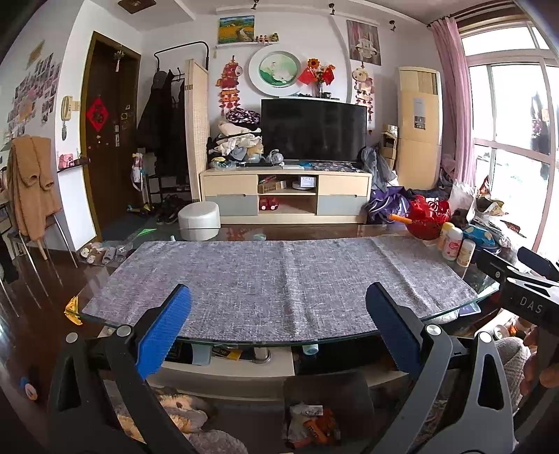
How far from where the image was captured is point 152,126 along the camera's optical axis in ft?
5.84

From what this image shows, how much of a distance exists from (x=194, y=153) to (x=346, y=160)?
147.0 centimetres

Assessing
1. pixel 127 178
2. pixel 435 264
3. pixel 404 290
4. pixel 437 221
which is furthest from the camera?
pixel 127 178

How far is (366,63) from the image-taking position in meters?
1.77

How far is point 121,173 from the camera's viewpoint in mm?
1995

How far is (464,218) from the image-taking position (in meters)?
0.60

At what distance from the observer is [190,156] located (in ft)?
5.18

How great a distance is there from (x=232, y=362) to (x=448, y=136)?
2.50 m

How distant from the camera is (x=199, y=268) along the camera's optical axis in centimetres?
54.9

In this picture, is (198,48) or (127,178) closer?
(198,48)

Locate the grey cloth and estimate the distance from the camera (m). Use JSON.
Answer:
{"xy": [280, 283], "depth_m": 0.499}

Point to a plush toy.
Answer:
[175,416]

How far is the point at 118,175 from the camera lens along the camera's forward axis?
1.96 meters

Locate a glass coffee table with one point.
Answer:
(97,286)

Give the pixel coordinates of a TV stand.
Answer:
[285, 199]

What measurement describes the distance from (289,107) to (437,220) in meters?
1.75

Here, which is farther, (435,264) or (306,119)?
(306,119)

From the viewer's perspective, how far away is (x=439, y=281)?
1.509 feet

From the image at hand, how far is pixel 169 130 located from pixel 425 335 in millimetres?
2399

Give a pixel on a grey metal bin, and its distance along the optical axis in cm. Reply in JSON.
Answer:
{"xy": [328, 391], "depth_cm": 36.0}

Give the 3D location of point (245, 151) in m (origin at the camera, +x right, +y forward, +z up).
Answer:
(-0.328, 1.897, 0.682)

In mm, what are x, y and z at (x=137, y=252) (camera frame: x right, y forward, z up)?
(-484, 608, -92)
